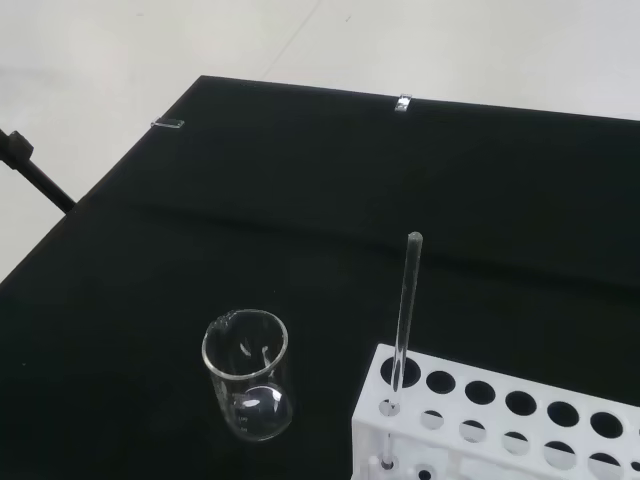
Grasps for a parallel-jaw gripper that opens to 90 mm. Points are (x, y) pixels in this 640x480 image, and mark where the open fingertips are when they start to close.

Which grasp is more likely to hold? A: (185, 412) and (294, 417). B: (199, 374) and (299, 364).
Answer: B

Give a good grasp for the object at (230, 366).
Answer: [[195, 376], [302, 349]]

